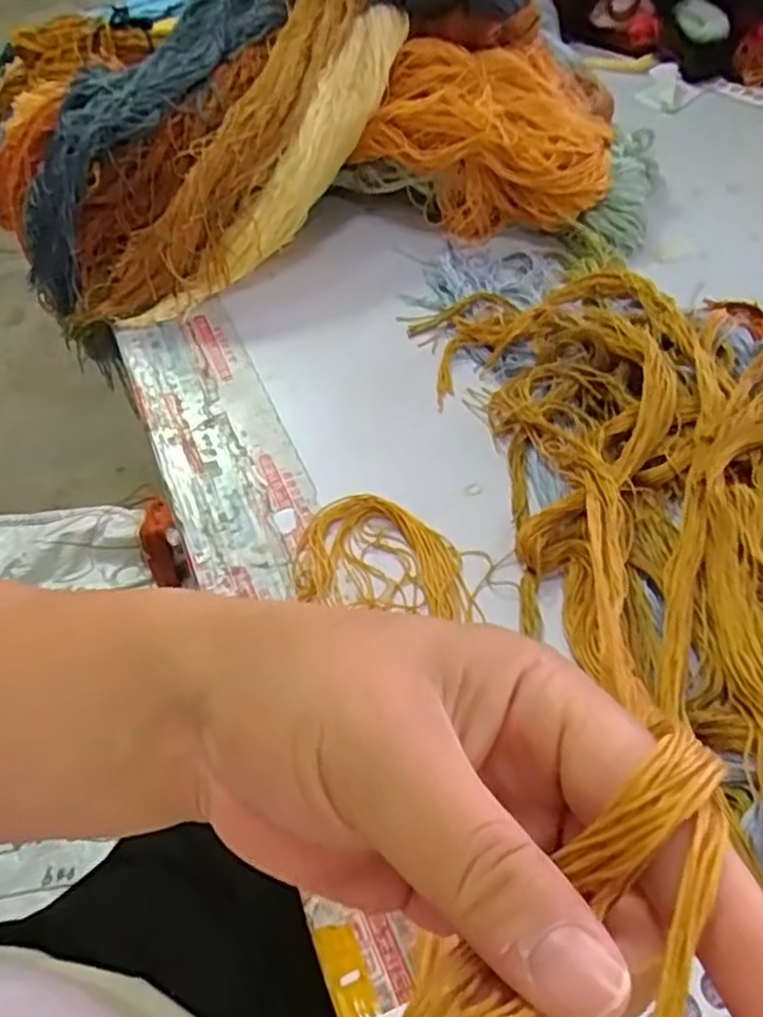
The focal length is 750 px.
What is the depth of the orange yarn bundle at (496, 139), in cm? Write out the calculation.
Opposite edges: (349, 159), (611, 159)
True size: about 21.0 cm
Size in pixels = 611 - 349 = 262 px
Depth = focal length * true size / size in pixels = 750 * 21.0 / 262 = 60.1 cm
